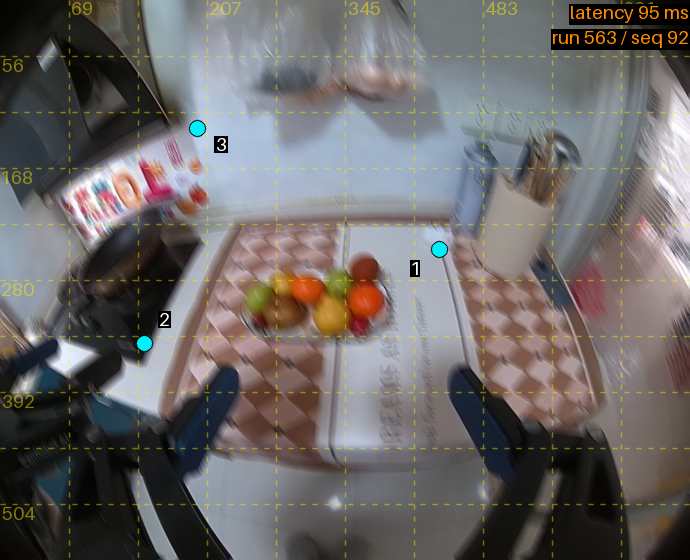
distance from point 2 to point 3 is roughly 53.8 centimeters
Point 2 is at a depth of 47.7 centimeters.
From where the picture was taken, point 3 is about 50.3 centimeters away.
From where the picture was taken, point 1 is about 60.6 centimeters away.
